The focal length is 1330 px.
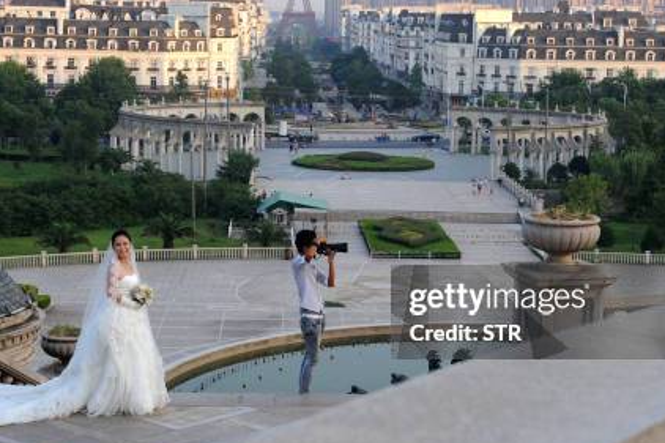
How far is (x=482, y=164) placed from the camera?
7178 centimetres

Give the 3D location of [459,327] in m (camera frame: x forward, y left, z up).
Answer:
(12.59, -1.20, -1.00)

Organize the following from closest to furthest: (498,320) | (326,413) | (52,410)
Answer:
1. (326,413)
2. (52,410)
3. (498,320)

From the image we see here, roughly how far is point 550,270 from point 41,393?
5094 mm

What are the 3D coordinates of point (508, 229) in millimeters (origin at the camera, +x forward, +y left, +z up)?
(47746, -6291, -281)

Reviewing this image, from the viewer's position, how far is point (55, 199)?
4676cm

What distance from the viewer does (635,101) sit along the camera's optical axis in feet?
253

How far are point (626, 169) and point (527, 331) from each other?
40.5 m

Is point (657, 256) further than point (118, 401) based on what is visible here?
Yes

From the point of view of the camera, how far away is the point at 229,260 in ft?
129

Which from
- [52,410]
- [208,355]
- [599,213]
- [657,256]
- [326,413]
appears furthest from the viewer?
[599,213]

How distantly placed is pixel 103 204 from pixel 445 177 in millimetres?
22269

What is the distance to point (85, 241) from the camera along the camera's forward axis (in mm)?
42134

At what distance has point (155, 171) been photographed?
2143 inches

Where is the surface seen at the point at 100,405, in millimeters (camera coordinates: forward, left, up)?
(10567, 1852, -1469)

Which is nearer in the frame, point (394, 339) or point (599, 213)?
point (394, 339)

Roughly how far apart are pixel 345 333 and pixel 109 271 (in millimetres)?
19401

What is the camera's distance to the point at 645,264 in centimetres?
3894

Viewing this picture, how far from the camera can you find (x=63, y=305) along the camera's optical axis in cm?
3221

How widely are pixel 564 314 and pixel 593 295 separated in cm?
47

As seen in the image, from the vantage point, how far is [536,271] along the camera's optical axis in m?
12.9

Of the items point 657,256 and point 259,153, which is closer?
point 657,256

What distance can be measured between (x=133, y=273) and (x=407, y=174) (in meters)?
55.3
